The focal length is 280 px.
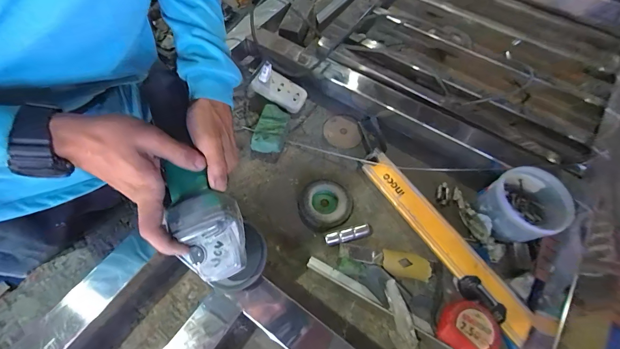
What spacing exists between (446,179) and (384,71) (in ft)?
0.89

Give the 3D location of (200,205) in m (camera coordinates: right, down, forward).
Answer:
(-0.114, 0.032, 0.295)

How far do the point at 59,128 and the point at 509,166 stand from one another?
628mm

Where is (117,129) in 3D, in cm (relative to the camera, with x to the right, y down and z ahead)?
(-17.4, -4.1, 25.7)

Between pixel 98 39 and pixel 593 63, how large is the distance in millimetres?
1005

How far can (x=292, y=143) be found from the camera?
23.08 inches

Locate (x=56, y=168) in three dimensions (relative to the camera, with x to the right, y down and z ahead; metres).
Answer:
(-0.221, -0.005, 0.248)

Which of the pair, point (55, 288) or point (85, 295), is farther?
point (55, 288)

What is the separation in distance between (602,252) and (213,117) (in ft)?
2.23

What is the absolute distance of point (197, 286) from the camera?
446 mm

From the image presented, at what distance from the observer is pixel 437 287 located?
1.509 ft

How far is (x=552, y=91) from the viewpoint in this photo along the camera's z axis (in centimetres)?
63.8

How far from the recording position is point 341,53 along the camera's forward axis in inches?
24.69

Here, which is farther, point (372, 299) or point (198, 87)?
point (372, 299)

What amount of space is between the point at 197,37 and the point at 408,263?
0.45 metres

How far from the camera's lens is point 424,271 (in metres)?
0.46

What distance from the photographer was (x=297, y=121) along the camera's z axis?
618mm

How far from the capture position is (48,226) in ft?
1.33

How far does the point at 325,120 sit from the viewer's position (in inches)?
24.56

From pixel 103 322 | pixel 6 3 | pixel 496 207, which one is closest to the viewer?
pixel 6 3

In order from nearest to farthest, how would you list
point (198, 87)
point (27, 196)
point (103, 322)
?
point (198, 87)
point (27, 196)
point (103, 322)

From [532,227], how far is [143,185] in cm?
52.6

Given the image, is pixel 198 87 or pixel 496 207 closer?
pixel 198 87
